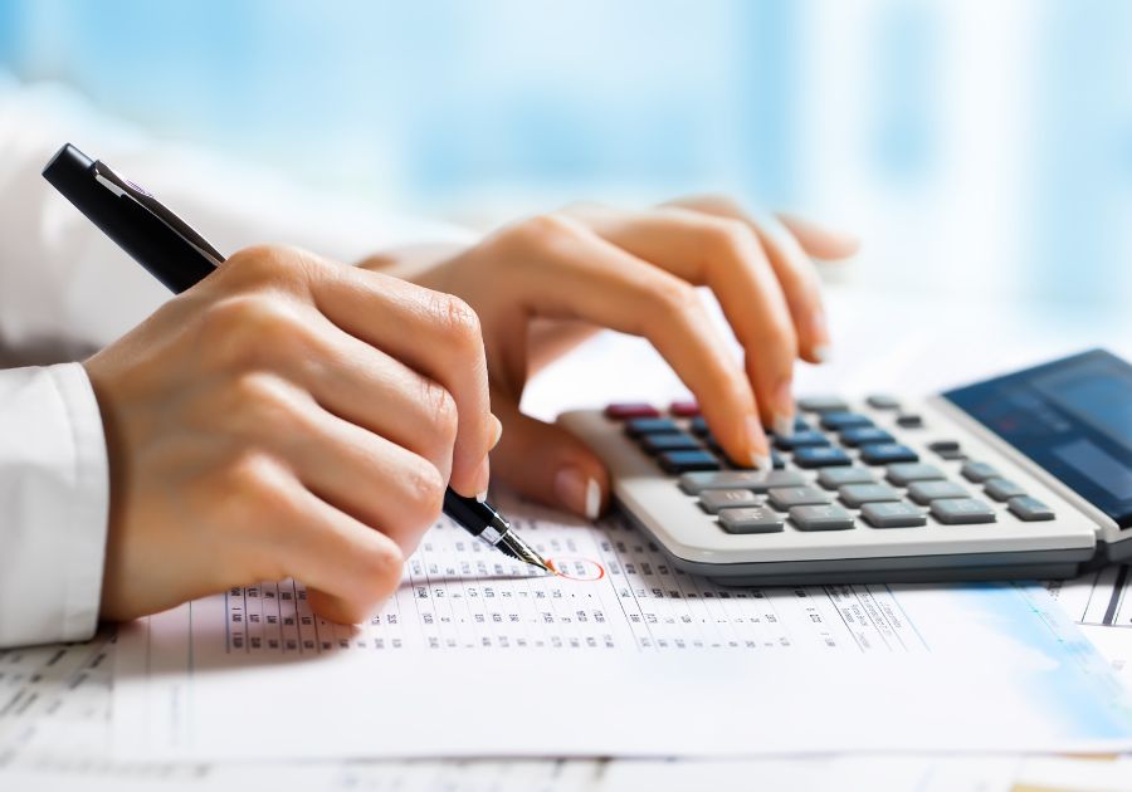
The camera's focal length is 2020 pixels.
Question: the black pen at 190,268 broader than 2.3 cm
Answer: nope

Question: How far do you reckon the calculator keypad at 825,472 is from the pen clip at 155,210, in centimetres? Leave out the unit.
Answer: 16.2

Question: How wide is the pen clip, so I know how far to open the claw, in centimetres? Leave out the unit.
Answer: 0.3

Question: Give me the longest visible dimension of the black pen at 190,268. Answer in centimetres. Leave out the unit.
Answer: 13.5

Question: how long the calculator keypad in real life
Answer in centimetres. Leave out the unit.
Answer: 10.4

